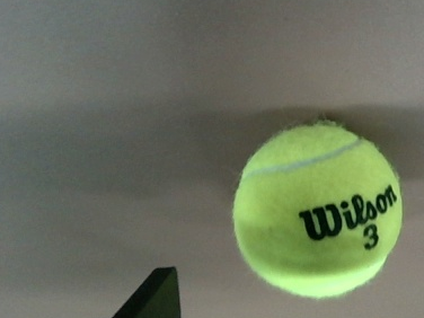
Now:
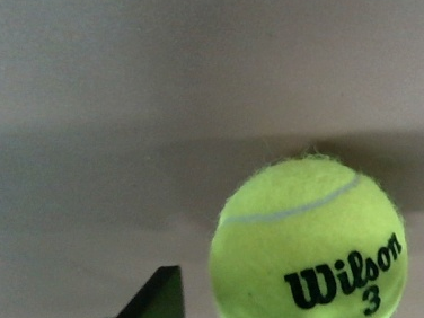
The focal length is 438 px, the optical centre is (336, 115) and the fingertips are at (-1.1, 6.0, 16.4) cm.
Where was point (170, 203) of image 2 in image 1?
[195, 167]
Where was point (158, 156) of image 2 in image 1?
[187, 126]
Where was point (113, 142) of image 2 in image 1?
[145, 115]
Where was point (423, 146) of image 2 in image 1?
[416, 117]
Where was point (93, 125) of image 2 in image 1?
[126, 101]
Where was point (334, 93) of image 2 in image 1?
[340, 69]
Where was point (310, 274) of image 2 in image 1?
[320, 211]
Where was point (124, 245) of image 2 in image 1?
[152, 205]
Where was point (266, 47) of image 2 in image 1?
[282, 30]
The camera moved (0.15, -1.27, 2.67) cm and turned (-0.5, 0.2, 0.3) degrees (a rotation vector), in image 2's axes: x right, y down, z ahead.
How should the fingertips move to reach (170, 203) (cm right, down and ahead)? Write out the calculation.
Same point in image 1: (195, 167)
Lens distortion: small
With the camera's turn undone = (195, 167) rotated by (0.5, -0.2, -0.3) degrees = (194, 164)
Shift in y = 164 - 203 = -39 px
Pixels from centre = 164 - 115 = 49 px
Depth = (focal length * move down - pixels from centre * move ahead) / shift = (438 * (-1.27) - 49 * 2.67) / (-39) = (-556.26 - 130.83) / (-39) = -687.09 / (-39) = 17.6 cm
Right of the camera = (x - centre x) * depth / focal length = (170 - 336) * 17.6 / 438 = -6.7 cm
Down from the camera = (y - centre y) * depth / focal length = (203 - 115) * 17.6 / 438 = 3.5 cm
From the fingertips = (right, down, depth) - fingertips = (-6.7, 3.5, 17.6) - (-1.1, 6.0, 16.4) = (-5.6, -2.5, 1.2) cm
Is that point where the fingertips would close? no
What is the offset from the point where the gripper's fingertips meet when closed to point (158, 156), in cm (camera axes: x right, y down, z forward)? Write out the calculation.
Same point in image 1: (187, 126)
Lens distortion: small
With the camera's turn undone = (187, 126) rotated by (0.5, -0.2, -0.3) degrees = (185, 123)
Shift in y = 123 - 156 = -33 px
Pixels from centre = 123 - 115 = 8 px
Depth = (focal length * move down - pixels from centre * move ahead) / shift = (438 * (-1.27) - 8 * 2.67) / (-33) = (-556.26 - 21.36) / (-33) = -577.62 / (-33) = 17.5 cm
Right of the camera = (x - centre x) * depth / focal length = (158 - 336) * 17.5 / 438 = -7.1 cm
Down from the camera = (y - centre y) * depth / focal length = (156 - 115) * 17.5 / 438 = 1.6 cm
From the fingertips = (right, down, depth) - fingertips = (-7.1, 1.6, 17.5) - (-1.1, 6.0, 16.4) = (-6.0, -4.4, 1.1) cm
Is that point where the fingertips would close? no
